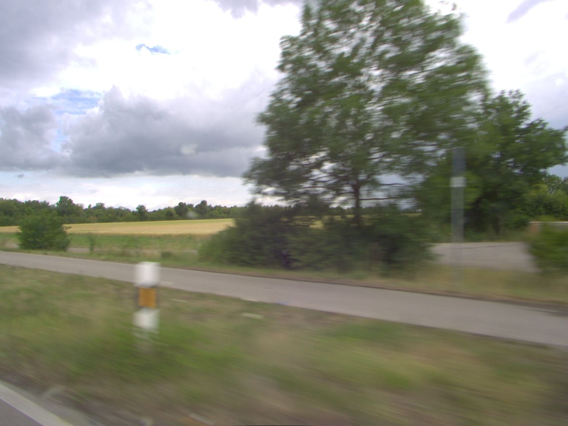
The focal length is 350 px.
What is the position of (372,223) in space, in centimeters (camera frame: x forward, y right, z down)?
(1094, 274, 30)

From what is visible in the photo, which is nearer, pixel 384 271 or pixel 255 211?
pixel 384 271

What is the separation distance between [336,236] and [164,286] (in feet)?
16.3

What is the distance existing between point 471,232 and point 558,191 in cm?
4749

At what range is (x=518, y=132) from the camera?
22762 millimetres

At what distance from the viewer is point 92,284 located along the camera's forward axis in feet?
24.1

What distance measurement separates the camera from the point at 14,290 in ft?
20.7

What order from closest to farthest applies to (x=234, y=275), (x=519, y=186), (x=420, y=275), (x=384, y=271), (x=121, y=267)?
(x=420, y=275) < (x=234, y=275) < (x=384, y=271) < (x=121, y=267) < (x=519, y=186)

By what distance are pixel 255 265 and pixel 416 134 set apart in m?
6.16

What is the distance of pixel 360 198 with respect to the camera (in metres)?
11.7

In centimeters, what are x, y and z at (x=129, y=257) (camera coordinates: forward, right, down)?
(1277, -577, 161)

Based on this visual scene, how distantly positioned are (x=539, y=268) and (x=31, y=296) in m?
9.78

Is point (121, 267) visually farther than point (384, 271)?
Yes

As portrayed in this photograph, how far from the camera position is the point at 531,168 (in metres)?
22.1

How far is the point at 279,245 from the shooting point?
1111 centimetres

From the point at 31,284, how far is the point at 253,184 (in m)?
6.88

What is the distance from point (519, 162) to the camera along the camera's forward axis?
2051cm

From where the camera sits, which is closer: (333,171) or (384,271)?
(384,271)

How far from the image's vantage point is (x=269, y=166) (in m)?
8.98

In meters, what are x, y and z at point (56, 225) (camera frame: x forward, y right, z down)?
(18.71, -12.44, 0.65)

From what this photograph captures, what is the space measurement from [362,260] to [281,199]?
9.76 feet

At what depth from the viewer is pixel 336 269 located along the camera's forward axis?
33.2ft

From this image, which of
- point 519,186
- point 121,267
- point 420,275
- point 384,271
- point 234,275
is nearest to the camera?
point 420,275
